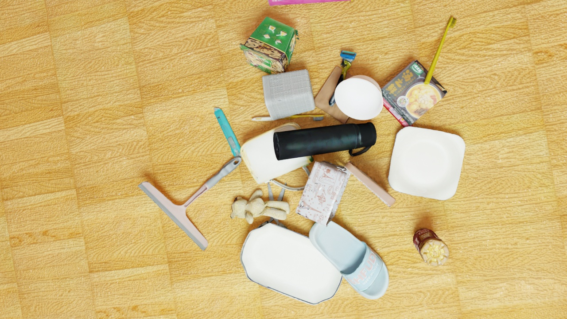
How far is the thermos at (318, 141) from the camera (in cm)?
98.1
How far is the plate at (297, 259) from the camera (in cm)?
104.2
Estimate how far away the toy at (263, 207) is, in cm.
104.8
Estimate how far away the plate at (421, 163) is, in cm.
98.7
